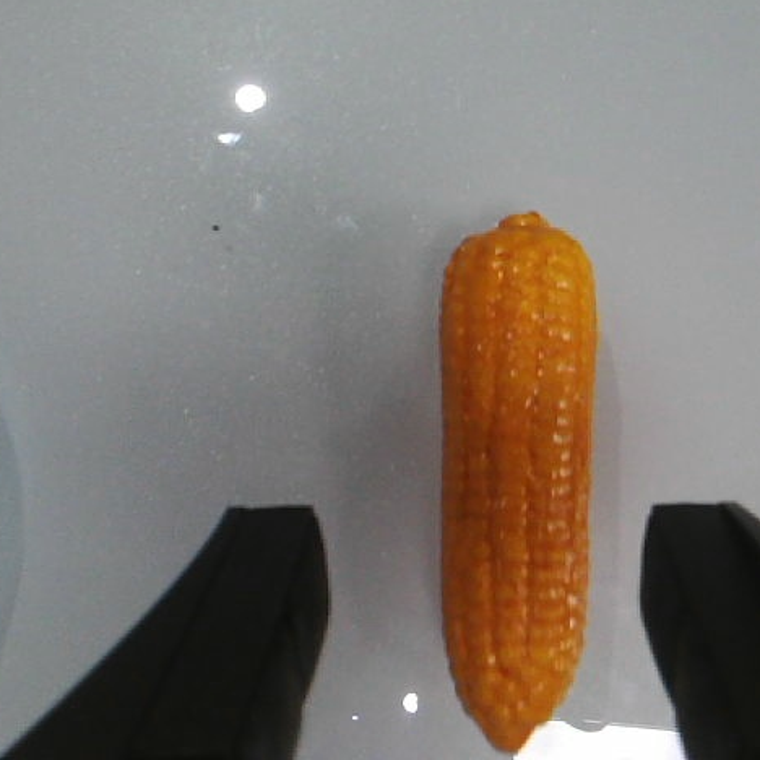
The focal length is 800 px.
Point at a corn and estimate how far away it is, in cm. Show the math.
Location: (518, 306)
Endpoints: (442, 482), (590, 482)
Span in the image = 590 - 442 = 148 px
Physical span ~ 3.8 cm
Depth = focal length * physical span / span in the image = 800 * 3.8 / 148 = 20.5 cm
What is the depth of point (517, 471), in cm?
20.1
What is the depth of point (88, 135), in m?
0.261
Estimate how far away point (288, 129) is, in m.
0.263
